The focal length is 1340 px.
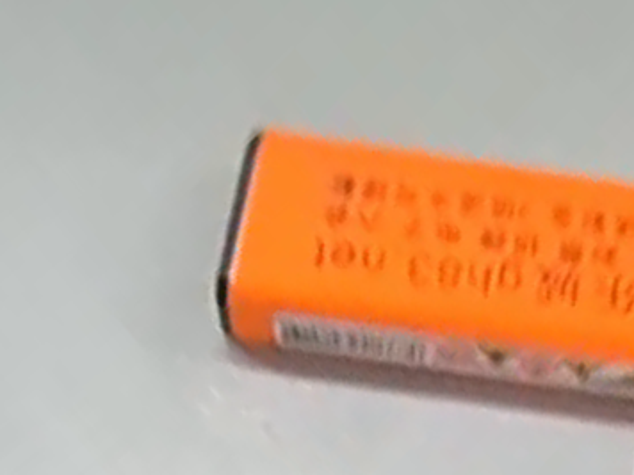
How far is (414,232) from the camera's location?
0.464 feet

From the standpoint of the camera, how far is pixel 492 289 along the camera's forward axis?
0.456 feet

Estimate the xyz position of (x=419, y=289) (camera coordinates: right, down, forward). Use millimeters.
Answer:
(11, 5, 140)

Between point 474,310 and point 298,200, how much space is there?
2.2cm

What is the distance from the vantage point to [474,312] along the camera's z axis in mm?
139

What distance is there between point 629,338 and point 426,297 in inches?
0.85

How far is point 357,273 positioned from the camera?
140mm

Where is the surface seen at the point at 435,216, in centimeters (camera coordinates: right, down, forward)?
(1.3, -0.2, 14.2)

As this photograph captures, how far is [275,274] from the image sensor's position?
140mm

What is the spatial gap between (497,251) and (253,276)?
26 mm

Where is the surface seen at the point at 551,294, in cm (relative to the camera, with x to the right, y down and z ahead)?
(2.4, 0.6, 13.8)

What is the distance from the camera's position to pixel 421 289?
0.458 feet

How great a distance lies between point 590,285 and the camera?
139 millimetres

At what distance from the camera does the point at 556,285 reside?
0.455 ft

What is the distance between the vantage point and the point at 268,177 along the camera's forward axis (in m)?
0.14

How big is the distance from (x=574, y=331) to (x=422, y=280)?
17mm
